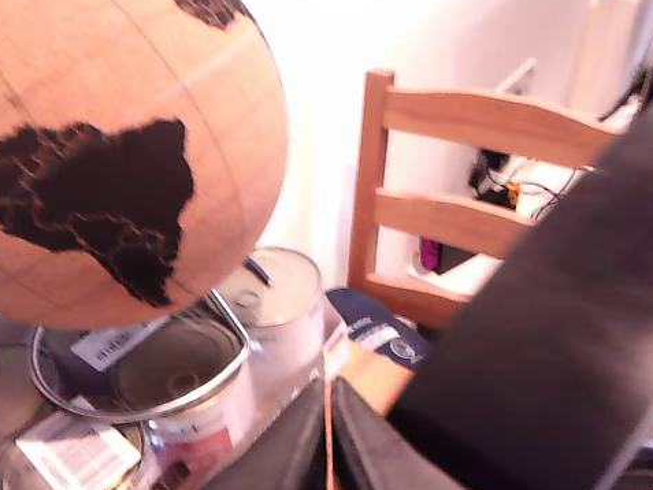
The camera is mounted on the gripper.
(1) camera distance: the cork globe at pixel (63,118) less than the wooden chair at pixel (452,219)?
A) No
B) Yes
Solution: B) Yes
(2) How far from the camera would you say pixel (164,44) is?
A) 0.611 m
B) 0.290 m
C) 2.712 m
D) 1.287 m
Solution: B) 0.290 m
(3) camera to pixel (286,316) distance pls
A) 0.857 m
B) 0.497 m
Solution: B) 0.497 m
(4) Estimate how far the wooden chair at pixel (452,219) lies from the cork globe at pixel (63,118) in the physical scene.
A) 0.561 m
B) 1.005 m
C) 1.801 m
Solution: A) 0.561 m
(5) Give an estimate of the distance between pixel (164,44) and pixel (206,318).
A) 0.542 m
B) 0.261 m
Solution: B) 0.261 m
(6) How far off is pixel (210,371) from whoever took this picture?
A) 0.456 m
B) 0.293 m
Solution: A) 0.456 m
